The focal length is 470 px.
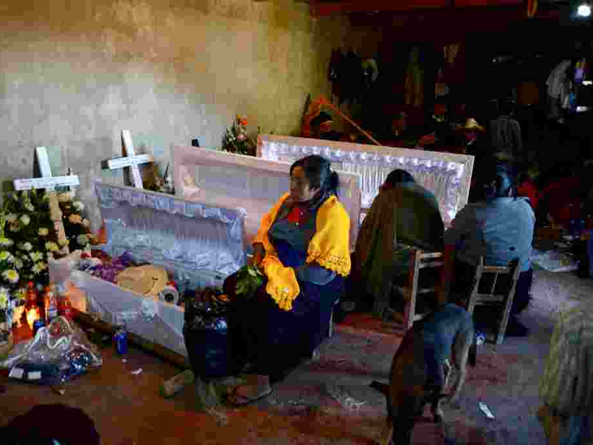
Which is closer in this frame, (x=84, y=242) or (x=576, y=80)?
(x=84, y=242)

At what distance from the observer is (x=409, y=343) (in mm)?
2237

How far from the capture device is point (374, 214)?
3637 mm

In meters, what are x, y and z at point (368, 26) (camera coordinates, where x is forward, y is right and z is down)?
(10.72, 1.67, -4.50)

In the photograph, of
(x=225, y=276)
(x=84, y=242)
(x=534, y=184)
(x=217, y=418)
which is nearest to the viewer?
(x=217, y=418)

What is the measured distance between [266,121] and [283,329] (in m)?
5.32

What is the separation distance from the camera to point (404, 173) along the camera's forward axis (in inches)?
146

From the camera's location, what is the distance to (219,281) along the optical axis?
340 cm

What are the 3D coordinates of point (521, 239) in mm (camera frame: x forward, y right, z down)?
(3383, 1643, 121)

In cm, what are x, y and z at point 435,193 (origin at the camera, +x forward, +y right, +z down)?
(456, 137, -28)

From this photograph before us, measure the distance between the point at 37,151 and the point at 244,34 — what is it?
3.65 metres

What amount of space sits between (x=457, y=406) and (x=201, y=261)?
1.99 metres

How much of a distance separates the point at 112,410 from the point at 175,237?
1.30 meters

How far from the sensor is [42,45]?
4.22 metres

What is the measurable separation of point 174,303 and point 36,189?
79.0 inches

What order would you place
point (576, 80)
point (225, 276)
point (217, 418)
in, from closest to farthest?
point (217, 418)
point (225, 276)
point (576, 80)

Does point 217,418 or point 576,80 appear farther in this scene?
point 576,80

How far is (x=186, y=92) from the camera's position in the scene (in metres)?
5.95

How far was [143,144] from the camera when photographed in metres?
5.48

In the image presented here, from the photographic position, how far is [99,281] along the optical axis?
3.45 m

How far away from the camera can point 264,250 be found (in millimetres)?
3224

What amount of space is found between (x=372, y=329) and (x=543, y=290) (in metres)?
1.98

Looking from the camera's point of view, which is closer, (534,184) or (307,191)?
(307,191)
